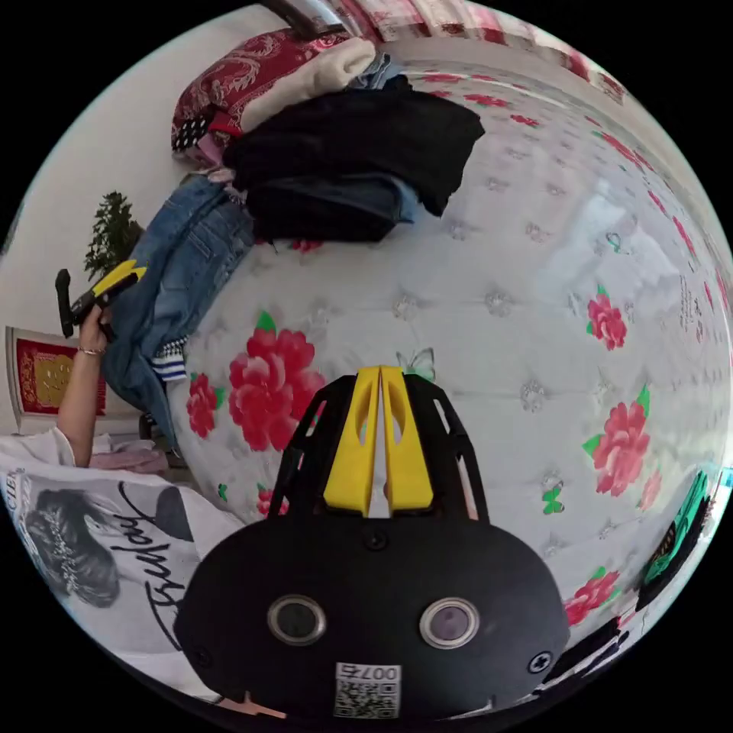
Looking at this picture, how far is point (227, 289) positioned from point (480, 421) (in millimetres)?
520

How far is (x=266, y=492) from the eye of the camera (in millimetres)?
303

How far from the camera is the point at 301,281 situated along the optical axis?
1.062ft

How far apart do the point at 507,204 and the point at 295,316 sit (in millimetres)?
385

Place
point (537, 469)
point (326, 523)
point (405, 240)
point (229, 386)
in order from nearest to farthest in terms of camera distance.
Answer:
1. point (326, 523)
2. point (537, 469)
3. point (405, 240)
4. point (229, 386)

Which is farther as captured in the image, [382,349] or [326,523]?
[382,349]

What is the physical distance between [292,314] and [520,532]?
18.49 inches

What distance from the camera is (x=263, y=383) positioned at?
0.324 metres

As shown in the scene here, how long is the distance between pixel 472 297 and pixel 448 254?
2.73 inches

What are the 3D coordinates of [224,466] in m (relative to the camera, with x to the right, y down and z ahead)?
(-0.274, 0.174, 0.334)

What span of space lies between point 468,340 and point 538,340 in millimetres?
90

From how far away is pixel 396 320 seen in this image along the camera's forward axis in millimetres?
273

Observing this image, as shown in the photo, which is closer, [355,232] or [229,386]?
[355,232]

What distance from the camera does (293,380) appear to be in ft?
1.008

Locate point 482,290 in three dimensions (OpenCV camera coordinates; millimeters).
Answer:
(142, -105, 233)

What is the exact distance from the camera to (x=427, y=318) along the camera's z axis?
10.19 inches

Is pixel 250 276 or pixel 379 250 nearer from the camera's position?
pixel 379 250

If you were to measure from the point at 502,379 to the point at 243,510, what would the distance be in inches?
18.33

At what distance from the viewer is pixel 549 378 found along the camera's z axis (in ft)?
0.662

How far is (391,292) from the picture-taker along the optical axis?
10.83 inches

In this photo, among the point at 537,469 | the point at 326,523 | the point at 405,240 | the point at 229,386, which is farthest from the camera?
the point at 229,386

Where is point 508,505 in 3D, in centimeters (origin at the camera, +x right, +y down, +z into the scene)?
(18.1, 16.7, 21.1)

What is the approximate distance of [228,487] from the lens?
32.6 centimetres
